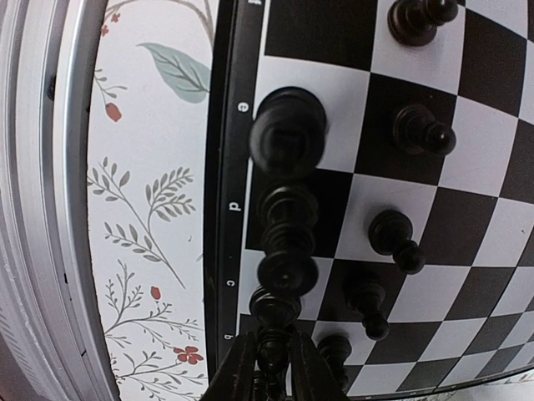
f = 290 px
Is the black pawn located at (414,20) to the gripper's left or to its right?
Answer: Right
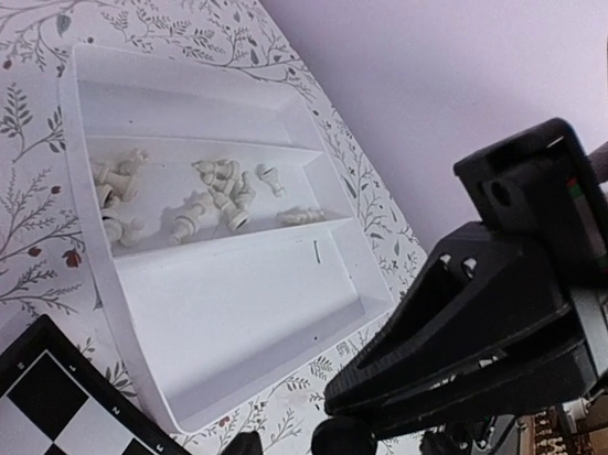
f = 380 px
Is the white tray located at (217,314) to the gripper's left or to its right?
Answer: Left
